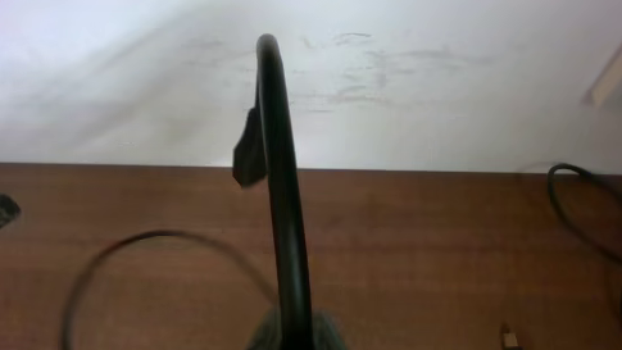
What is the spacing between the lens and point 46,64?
15.64 inches

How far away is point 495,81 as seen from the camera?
0.38 meters

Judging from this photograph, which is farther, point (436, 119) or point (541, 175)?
point (541, 175)

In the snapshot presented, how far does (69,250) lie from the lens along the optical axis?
0.50 meters

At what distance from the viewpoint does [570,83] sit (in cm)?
37.7

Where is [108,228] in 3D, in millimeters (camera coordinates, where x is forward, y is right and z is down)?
(511, -253, 67)

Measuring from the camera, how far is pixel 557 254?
1.492 feet

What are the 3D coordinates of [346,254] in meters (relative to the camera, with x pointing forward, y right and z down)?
(0.472, 0.040, 0.090)

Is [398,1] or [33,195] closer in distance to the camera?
[398,1]

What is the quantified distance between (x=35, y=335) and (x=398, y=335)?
39.5cm

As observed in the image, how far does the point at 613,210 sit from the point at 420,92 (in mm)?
277

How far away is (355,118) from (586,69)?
20.8cm

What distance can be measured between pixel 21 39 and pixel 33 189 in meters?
0.26

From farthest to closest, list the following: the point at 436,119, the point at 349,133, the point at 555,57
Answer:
the point at 349,133, the point at 436,119, the point at 555,57

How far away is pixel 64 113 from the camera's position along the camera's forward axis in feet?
1.53

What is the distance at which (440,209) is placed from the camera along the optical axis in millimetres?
492

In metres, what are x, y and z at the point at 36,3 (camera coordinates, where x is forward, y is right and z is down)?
(0.333, -0.225, -0.141)

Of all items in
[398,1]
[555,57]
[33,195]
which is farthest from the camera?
[33,195]

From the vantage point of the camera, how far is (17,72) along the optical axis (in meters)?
0.41

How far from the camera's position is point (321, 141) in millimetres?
481

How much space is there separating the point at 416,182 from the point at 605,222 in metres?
0.21

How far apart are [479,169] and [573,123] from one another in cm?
11.5
